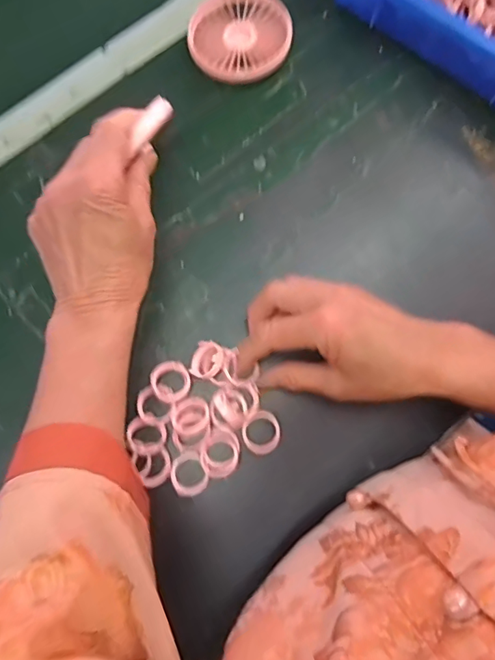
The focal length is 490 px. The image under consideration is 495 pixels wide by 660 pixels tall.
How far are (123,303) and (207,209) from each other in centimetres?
13.1

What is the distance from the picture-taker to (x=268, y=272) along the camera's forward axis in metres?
0.390

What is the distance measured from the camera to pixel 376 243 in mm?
389

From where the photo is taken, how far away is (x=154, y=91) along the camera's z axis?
0.419m

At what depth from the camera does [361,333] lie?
31.3 cm

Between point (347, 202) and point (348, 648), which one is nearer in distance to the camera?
point (348, 648)

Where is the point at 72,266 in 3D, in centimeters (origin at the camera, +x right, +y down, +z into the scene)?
(-10.6, -3.9, 29.9)

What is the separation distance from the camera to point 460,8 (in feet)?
1.222

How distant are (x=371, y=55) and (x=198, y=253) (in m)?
0.238

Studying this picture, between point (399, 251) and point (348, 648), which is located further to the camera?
point (399, 251)

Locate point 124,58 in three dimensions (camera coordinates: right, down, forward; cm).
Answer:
(-11.0, -24.3, 42.5)

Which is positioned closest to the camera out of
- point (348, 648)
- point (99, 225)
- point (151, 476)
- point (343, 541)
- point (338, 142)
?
point (348, 648)

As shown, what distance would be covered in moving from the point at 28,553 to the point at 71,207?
0.601ft

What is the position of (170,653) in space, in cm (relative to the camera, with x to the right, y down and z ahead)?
(-3.9, 16.3, 26.4)

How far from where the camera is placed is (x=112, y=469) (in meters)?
0.280

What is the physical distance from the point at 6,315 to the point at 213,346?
163 millimetres

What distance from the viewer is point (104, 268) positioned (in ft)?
0.973

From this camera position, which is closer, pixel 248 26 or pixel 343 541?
pixel 343 541

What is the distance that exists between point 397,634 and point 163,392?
221 mm

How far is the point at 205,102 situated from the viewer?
0.411 m

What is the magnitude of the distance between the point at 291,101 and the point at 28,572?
0.378 metres

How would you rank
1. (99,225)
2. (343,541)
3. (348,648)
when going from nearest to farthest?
(348,648), (343,541), (99,225)

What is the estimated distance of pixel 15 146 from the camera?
1.355ft
